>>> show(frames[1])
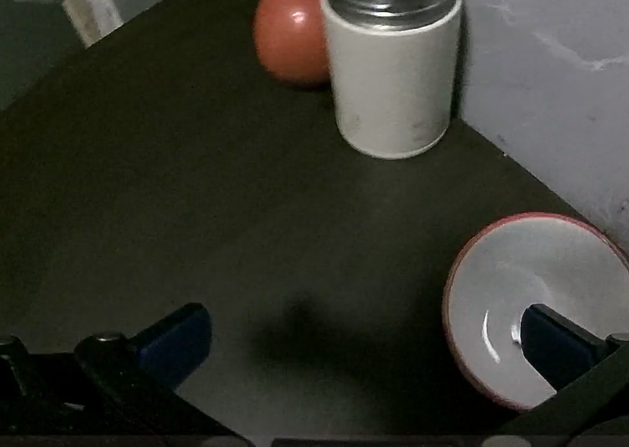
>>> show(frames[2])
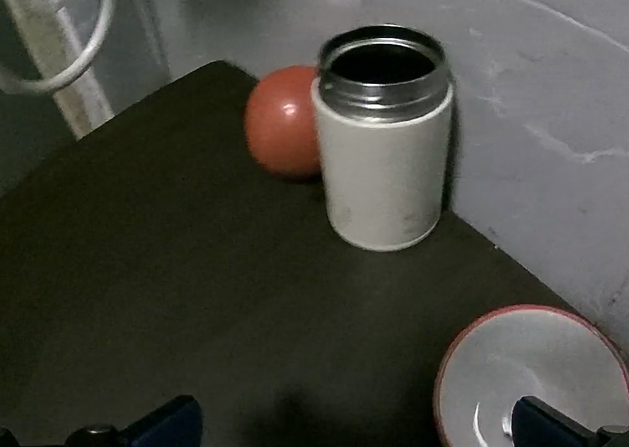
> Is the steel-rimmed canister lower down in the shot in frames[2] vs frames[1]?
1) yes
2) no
1
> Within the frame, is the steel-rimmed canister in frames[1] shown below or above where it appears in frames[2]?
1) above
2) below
1
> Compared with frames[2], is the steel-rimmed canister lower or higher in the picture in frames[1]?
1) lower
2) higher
2
